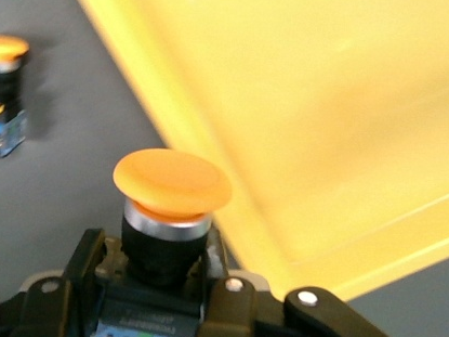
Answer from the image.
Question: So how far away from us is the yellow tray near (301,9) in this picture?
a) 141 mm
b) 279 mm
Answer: b)

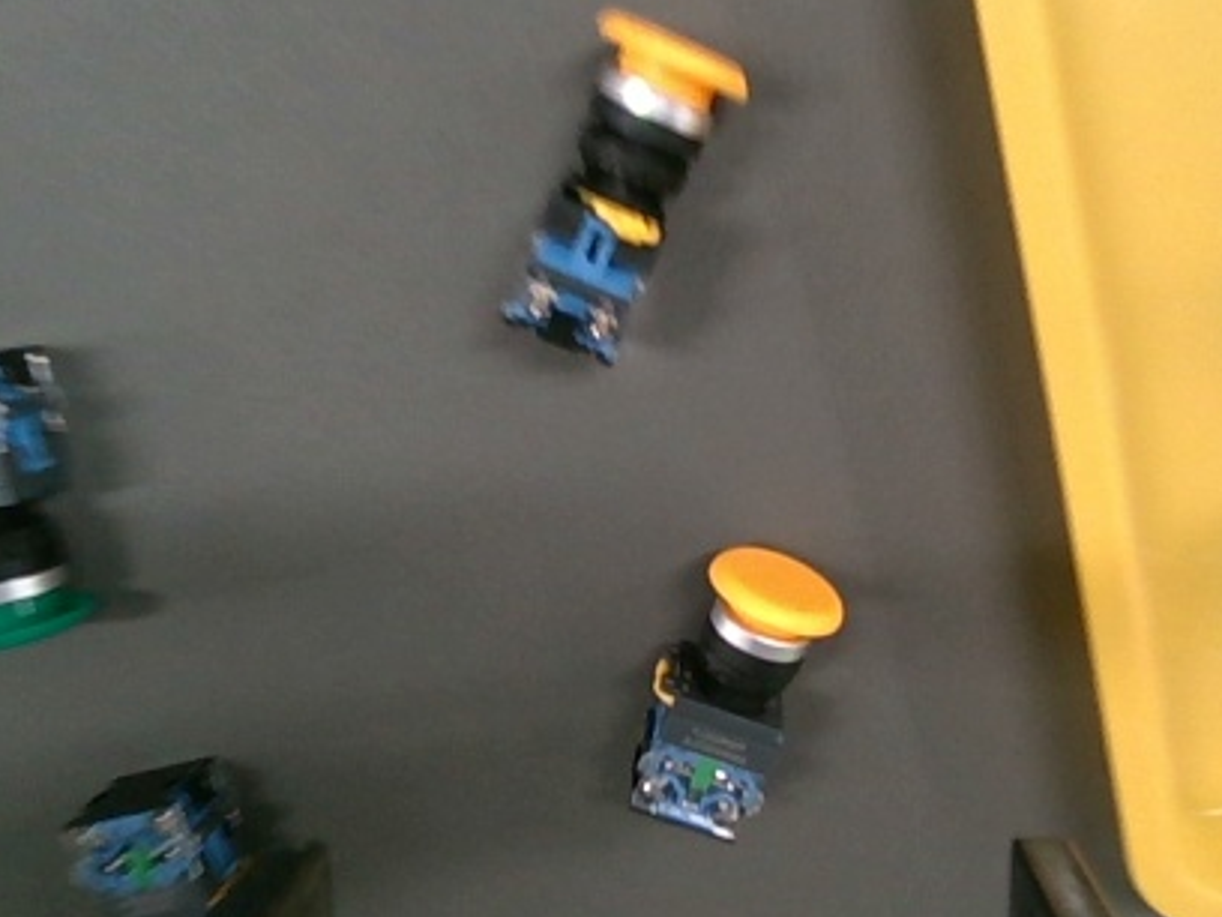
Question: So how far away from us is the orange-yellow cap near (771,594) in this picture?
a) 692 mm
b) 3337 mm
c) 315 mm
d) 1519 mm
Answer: c)

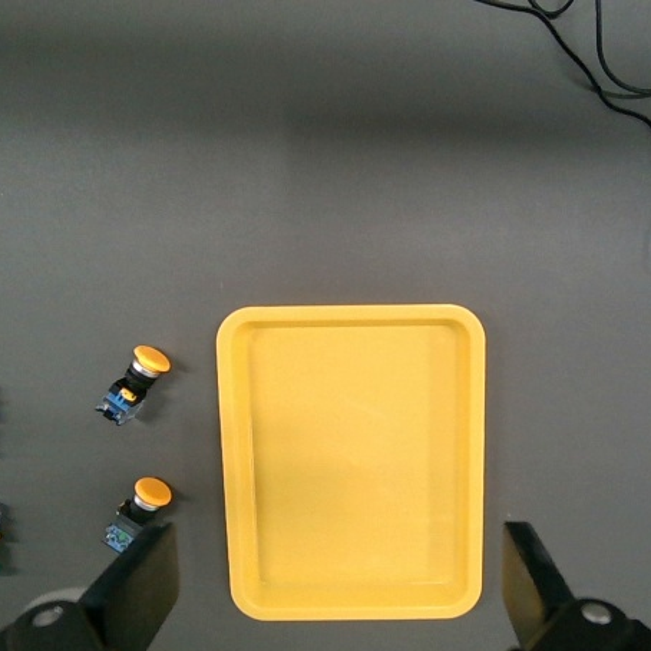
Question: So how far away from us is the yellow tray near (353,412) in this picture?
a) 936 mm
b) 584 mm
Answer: b)

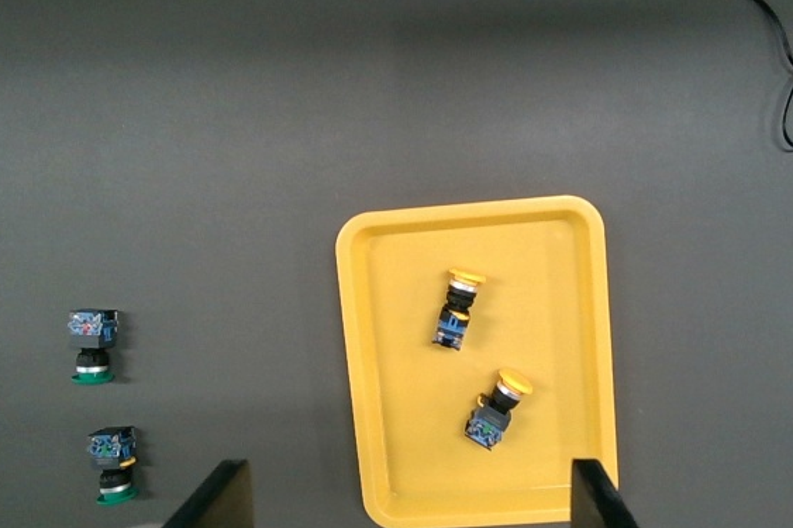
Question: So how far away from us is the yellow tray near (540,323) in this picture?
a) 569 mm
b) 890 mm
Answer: a)

